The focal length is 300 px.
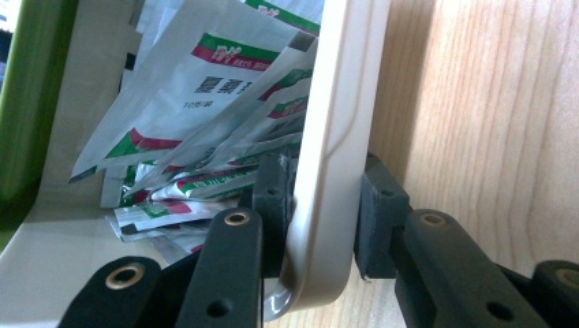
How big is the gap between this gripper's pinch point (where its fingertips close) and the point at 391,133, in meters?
0.042

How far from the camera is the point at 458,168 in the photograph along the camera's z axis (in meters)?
0.100

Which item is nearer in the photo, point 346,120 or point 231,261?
point 231,261

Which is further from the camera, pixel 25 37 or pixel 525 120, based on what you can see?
pixel 25 37

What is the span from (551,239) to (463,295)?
0.160ft

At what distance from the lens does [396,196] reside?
2.90 inches

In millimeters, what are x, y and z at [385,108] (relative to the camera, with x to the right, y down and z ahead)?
(42, -25, 131)

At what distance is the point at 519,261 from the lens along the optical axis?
0.082 m

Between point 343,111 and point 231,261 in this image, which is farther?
point 343,111

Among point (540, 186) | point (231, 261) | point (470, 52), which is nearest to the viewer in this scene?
point (231, 261)

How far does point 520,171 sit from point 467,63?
0.042m

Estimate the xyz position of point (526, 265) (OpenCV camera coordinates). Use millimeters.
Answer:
(65, 28, 81)

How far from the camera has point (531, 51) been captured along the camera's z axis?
0.290 ft

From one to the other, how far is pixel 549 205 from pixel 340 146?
58 mm

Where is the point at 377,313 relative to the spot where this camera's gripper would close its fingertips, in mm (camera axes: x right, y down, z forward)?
(25, 52, 3)

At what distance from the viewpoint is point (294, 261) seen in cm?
8.0

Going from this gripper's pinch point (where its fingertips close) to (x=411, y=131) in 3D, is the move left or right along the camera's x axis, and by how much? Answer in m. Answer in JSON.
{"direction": "right", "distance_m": 0.039}

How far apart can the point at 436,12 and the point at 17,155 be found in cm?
17.4

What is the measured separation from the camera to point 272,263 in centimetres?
8.1

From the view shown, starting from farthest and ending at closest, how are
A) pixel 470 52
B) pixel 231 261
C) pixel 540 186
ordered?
pixel 470 52 > pixel 540 186 > pixel 231 261

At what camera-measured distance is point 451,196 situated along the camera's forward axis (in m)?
0.101

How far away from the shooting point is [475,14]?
0.341ft

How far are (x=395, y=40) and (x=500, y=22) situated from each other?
0.042 meters

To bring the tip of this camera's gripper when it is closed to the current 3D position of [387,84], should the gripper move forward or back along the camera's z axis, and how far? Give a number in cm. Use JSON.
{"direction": "forward", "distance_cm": 1.9}

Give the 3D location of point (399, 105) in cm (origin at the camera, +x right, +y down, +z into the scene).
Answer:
(4.6, -2.5, 12.5)

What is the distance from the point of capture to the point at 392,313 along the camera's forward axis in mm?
105
